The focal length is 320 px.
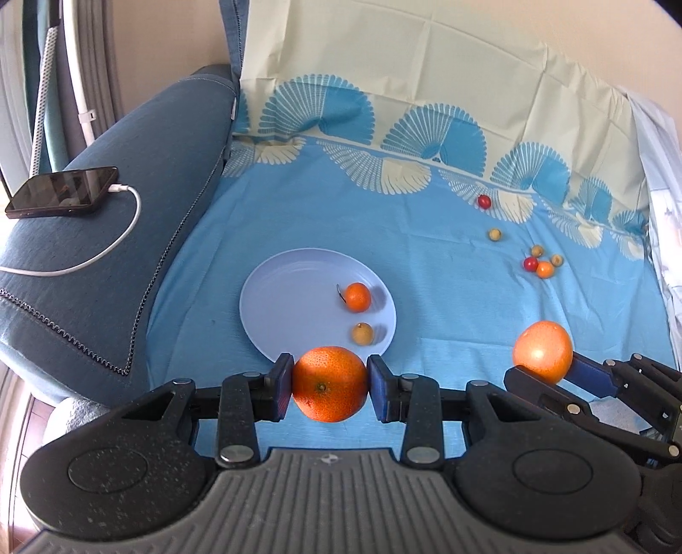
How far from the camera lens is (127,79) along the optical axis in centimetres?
67.5

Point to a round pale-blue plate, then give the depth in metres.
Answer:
[294, 307], 0.401 metres

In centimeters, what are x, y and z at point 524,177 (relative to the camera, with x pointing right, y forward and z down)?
(51.0, 69.8, -28.6)

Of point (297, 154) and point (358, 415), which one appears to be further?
point (297, 154)

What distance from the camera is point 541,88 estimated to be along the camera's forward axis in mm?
545

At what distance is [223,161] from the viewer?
22.98 inches

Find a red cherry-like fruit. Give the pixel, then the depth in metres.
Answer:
(484, 201), 0.626 metres

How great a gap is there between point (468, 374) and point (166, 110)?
2.045 feet

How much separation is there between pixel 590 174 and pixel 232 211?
97.3cm

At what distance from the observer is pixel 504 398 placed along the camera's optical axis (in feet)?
0.268

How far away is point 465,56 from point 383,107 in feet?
0.782

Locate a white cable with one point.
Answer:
[127,231]

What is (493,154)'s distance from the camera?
674 mm

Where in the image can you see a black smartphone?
(61, 191)

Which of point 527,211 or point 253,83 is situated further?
point 527,211

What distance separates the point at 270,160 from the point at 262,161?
0.015 meters

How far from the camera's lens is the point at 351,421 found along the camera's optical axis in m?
0.325

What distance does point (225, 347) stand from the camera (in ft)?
1.166

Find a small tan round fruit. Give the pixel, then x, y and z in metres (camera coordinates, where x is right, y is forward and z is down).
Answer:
(362, 333), at (0.036, 0.373, 0.056)

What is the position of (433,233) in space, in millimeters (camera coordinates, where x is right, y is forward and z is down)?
(184, 553, -94)

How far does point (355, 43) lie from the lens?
521 millimetres

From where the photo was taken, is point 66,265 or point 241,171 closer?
point 66,265

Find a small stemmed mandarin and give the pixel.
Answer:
(356, 297)
